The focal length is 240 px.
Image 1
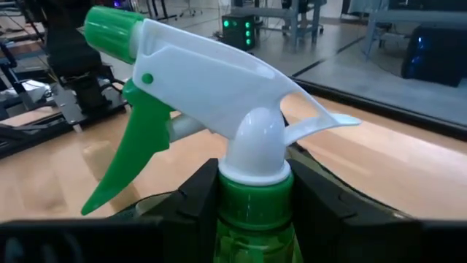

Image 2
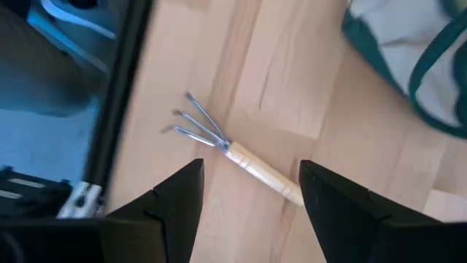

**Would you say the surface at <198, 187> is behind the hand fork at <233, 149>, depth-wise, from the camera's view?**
No

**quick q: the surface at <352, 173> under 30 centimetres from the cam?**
Yes

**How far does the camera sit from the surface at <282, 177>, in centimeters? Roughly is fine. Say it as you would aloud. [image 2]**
Twenty-three centimetres

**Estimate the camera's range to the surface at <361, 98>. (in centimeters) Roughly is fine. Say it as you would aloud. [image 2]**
Twenty-four centimetres

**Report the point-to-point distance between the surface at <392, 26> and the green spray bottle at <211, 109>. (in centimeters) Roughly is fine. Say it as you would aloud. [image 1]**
Three hundred fifty-five centimetres

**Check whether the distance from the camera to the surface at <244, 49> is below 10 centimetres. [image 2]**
No

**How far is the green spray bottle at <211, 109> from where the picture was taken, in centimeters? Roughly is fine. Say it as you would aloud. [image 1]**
Nine centimetres

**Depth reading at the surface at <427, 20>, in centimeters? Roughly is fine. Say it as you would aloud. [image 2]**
Twenty-four centimetres

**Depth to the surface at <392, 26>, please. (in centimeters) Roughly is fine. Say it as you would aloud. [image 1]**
Two hundred eighty centimetres

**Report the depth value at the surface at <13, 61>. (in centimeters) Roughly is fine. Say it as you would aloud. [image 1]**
One hundred twenty-eight centimetres

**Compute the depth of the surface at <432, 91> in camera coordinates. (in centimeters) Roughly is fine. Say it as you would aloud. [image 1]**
Two hundred thirteen centimetres

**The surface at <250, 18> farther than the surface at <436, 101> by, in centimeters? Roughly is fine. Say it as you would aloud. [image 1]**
One hundred forty centimetres

